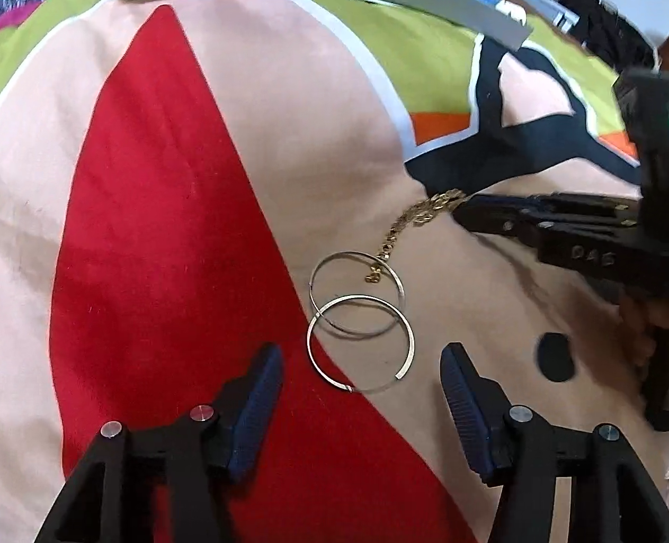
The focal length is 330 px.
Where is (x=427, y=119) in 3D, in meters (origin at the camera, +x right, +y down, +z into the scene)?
(0.060, -0.101, 0.192)

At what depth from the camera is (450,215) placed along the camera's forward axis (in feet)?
0.602

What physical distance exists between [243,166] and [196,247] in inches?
1.89

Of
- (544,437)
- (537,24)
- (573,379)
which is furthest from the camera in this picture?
(537,24)

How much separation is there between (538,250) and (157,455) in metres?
0.176

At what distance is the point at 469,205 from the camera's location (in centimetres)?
18.0

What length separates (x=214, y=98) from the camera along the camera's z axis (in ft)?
0.471

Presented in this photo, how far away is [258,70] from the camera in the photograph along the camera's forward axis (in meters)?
0.154

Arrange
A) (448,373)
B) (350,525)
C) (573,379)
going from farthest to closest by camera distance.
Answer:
(573,379) > (448,373) > (350,525)

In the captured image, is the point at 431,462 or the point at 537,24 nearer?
the point at 431,462

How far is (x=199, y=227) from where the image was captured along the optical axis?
12.6 cm

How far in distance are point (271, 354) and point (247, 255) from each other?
4.6cm

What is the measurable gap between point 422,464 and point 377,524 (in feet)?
0.094

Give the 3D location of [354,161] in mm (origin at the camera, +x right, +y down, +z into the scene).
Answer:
(11, -61, 174)

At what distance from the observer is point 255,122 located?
0.498 feet

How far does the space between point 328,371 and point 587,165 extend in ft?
1.055

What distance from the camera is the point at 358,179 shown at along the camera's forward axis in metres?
0.173

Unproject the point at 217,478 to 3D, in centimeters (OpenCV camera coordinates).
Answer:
(-2.9, 5.0, 6.3)

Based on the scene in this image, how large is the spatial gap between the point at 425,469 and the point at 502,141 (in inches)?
9.10

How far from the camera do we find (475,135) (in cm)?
20.5

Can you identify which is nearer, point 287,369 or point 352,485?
point 352,485

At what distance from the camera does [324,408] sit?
0.109 meters
